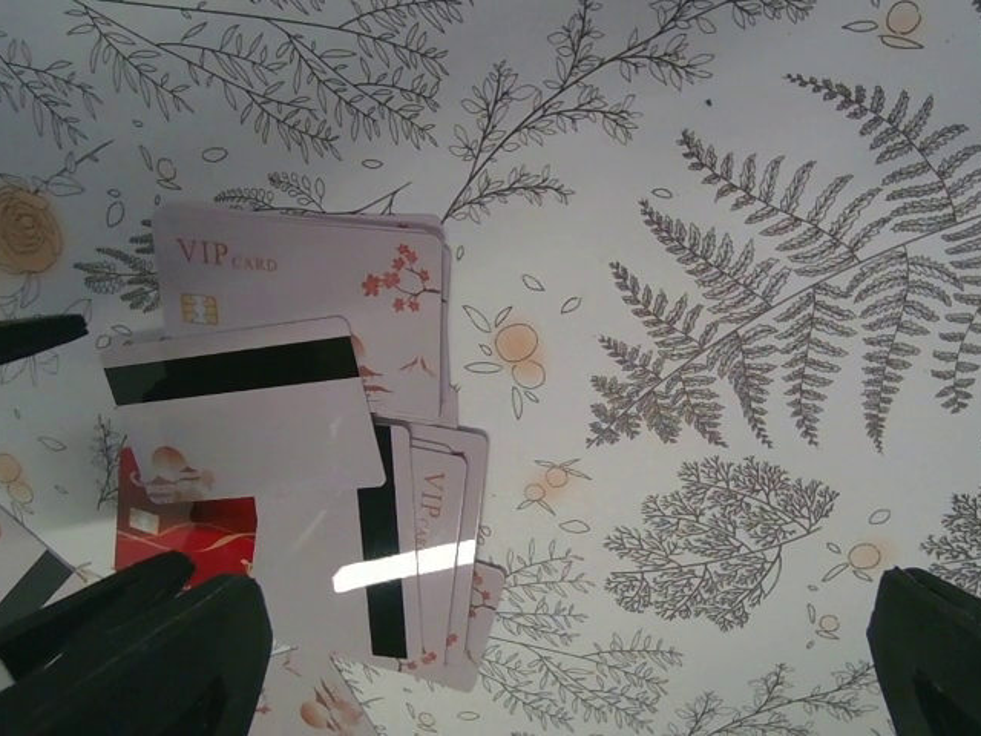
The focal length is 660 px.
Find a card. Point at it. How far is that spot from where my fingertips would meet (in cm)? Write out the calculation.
Where the fingertips would meet: pixel (575, 608), depth ~ 9.5 cm
Card: pixel (241, 399), depth ~ 20.5 cm
Forward = object depth - fingertip depth = 20.5 - 9.5 = 11.0 cm
Right of the fingertips ~ -10.2 cm
Down from the fingertips ~ -2.6 cm
Total distance = sqrt(forward**2 + right**2 + down**2) = sqrt(11.0**2 + (-10.2)**2 + (-2.6)**2) = 15.2 cm
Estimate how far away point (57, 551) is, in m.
0.240
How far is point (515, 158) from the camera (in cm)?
17.5
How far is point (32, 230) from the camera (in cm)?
20.1
